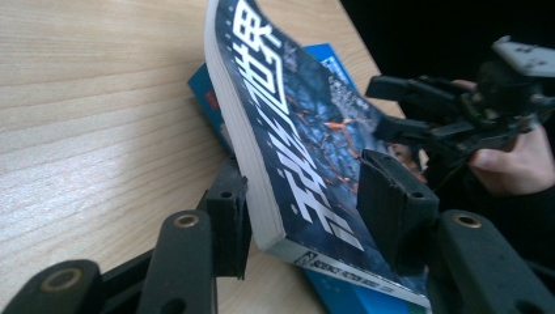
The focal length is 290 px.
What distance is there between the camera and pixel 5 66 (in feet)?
0.43

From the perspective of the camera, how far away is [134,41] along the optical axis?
183 millimetres

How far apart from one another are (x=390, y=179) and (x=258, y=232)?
1.59 inches

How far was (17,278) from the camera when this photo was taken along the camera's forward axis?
0.357 ft

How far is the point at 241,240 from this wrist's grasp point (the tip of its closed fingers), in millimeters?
43

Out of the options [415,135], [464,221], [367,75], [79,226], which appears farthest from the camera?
[367,75]

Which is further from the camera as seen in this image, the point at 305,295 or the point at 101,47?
the point at 305,295

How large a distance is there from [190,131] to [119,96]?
0.05 metres

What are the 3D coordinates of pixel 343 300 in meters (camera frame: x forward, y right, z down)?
(0.177, 0.041, 0.090)

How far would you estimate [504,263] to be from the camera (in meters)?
0.05

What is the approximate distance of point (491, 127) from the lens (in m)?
0.26

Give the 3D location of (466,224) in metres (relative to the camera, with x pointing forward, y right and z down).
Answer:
(0.063, 0.042, 0.015)

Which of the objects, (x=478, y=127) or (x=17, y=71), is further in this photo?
(x=478, y=127)

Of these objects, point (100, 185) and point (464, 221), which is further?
point (100, 185)

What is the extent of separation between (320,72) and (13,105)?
0.18 metres

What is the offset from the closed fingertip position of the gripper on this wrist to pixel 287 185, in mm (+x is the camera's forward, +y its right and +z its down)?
(2, -6, 4)

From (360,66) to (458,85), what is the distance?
0.19m

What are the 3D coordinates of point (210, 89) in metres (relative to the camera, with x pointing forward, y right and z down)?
(0.169, -0.040, -0.040)

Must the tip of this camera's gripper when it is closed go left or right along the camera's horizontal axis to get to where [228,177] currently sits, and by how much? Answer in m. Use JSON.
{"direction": "left", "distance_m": 0.025}

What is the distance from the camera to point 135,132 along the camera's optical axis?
16.2cm

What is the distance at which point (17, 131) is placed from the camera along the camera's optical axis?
12.5 centimetres

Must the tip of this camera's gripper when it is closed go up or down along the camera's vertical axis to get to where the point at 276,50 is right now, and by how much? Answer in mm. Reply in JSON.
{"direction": "up", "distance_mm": 80}

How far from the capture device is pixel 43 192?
12.3 centimetres

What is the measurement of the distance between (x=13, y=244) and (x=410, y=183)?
5.77 inches

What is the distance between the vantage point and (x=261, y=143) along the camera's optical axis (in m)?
0.10

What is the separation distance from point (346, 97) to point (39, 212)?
0.697ft

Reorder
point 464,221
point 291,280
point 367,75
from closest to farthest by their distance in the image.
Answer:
point 464,221
point 291,280
point 367,75
